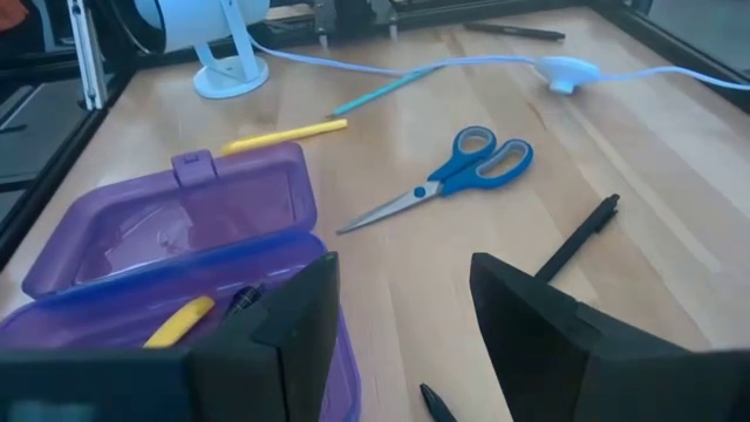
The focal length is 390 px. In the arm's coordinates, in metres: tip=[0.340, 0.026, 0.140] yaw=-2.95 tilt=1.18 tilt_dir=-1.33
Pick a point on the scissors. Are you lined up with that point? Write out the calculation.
Scissors: at (451, 176)
Spot straight below the gripper: below the picture
Offset right in the picture ≈ 0.043 m
Offset up in the picture ≈ 0.204 m
Picture right, in the arm's axes = (cos(yaw), sin(yaw)) = (cos(-2.95), sin(-2.95)) = (-0.982, -0.190)
Picture up, in the arm's axes = (-sin(yaw), cos(yaw)) = (0.190, -0.982)
Move = offset right × picture right + offset up × picture up = 0.043 × (-0.982, -0.190) + 0.204 × (0.190, -0.982) = (-0.003, -0.208) m
New position = tip + move = (0.340, 0.026) + (-0.003, -0.208) = (0.337, -0.182) m
Distance to move = √((-0.003)² + (-0.208)²) = 0.208 m
Lined up (within 0.02 m)? 0.208 ≥ 0.02, so no
